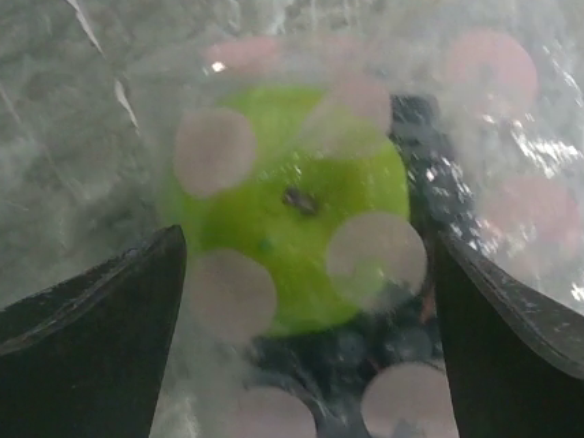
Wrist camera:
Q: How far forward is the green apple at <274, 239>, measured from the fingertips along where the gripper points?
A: 6 mm
